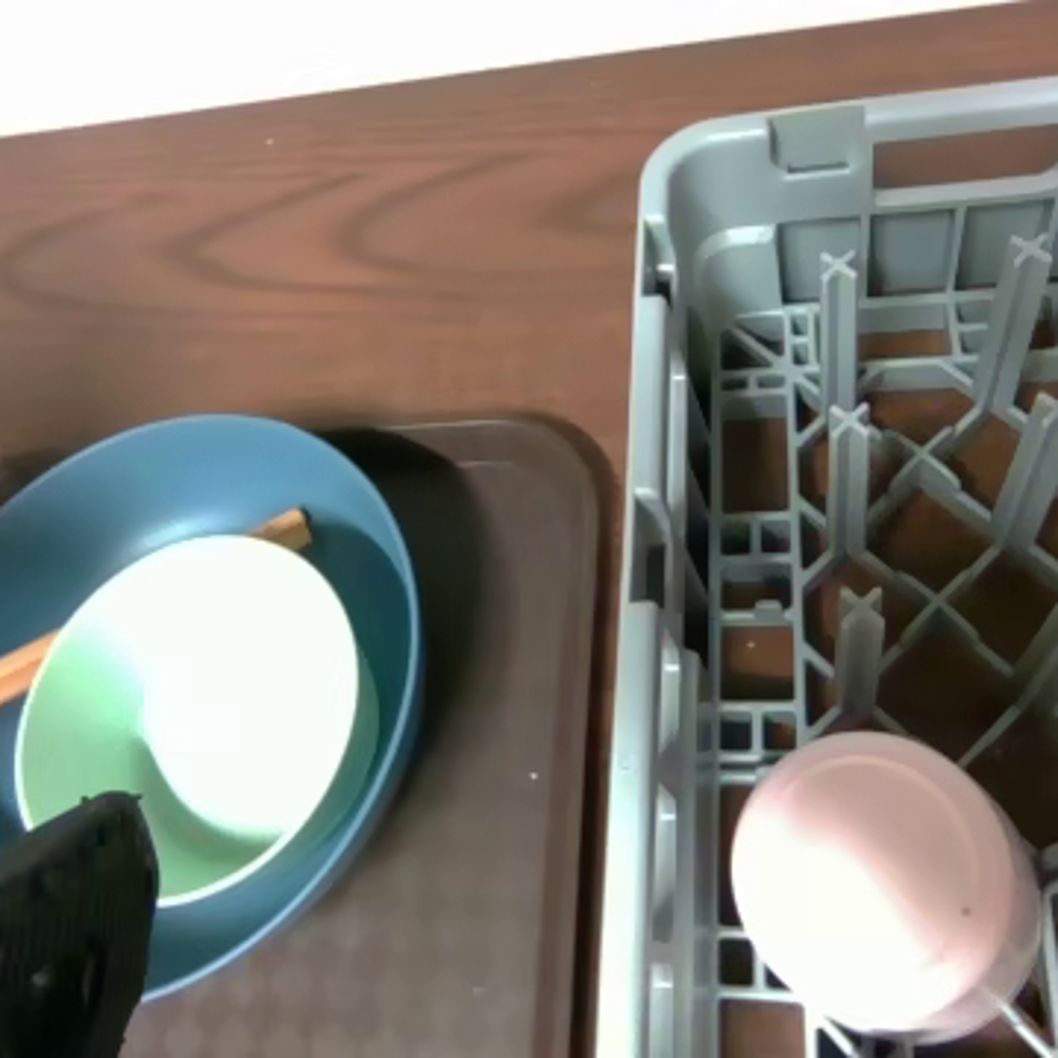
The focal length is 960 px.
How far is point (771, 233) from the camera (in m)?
0.33
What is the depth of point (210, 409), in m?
0.43
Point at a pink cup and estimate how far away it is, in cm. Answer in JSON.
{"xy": [880, 877], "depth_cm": 19.5}
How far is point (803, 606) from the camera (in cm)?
32.1
